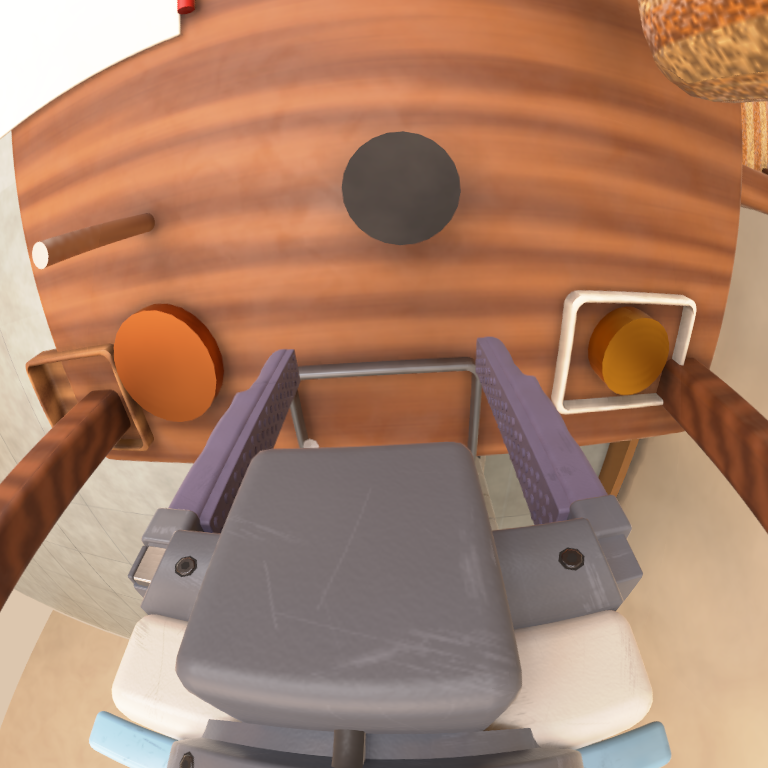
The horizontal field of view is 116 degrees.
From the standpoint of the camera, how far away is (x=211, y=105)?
203 millimetres

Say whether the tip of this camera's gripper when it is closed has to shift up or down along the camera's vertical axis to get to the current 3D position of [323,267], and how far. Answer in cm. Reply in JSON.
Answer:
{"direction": "up", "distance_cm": 7.5}

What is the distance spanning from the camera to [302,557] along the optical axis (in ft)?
0.115

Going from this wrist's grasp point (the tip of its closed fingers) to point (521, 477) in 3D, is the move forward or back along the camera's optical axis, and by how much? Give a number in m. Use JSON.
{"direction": "back", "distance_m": 0.066}

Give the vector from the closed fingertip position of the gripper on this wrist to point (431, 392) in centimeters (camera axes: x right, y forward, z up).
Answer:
(3.9, 15.0, -1.8)

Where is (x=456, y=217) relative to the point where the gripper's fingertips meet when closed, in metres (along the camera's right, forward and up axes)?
(0.051, 0.079, 0.107)

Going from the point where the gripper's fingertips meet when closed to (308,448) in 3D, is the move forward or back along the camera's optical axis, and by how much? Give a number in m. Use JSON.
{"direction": "back", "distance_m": 0.117}

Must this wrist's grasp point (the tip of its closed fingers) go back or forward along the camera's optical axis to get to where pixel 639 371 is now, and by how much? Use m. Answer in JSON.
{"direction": "forward", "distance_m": 0.105}

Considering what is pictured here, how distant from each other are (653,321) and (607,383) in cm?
6.6

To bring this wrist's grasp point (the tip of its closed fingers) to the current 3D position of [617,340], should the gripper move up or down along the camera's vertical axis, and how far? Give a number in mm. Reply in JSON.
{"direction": "up", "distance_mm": 24}

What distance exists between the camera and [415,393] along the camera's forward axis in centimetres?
31.9

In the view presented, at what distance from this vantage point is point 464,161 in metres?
0.227

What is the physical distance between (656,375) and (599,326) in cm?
7.3

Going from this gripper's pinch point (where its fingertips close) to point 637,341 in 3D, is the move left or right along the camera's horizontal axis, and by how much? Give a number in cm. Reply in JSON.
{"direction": "right", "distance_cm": 20.6}

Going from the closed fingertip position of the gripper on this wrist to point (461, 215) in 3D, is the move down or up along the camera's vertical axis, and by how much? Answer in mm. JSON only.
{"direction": "up", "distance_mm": 109}

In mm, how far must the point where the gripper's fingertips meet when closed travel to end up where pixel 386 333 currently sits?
128

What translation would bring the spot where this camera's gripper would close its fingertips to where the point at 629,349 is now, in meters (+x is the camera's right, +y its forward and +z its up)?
(0.199, 0.095, 0.017)

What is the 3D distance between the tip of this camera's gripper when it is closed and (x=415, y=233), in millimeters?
63

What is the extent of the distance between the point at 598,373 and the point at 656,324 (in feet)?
0.219

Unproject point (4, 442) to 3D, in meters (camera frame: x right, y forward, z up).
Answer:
(-2.270, 1.430, -0.350)
